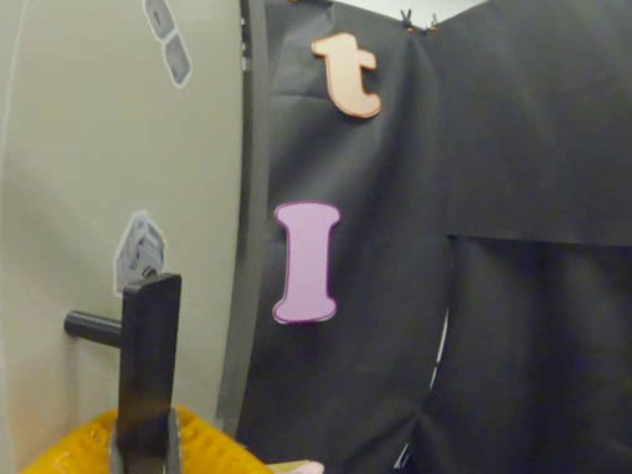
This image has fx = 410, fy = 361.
(1) Give the depth of point (340, 233) relative to the camera.
Solution: 1017 mm.
(2) Find the distance between point (243, 379) and the camera.
Solution: 341 mm.
(3) How far off is point (340, 233) from point (419, 463)?
Solution: 888 mm.
(4) Estimate the distance between the camera and point (296, 190).
Solution: 966 mm.
(5) What is the direct line distance between point (466, 293) and point (464, 360)?
Solution: 210 mm.
(6) What is the Euclidean distance between point (474, 170) and point (243, 379)?
Solution: 970 mm.
(7) Camera-to-point (474, 170) range?
Solution: 1069 mm.
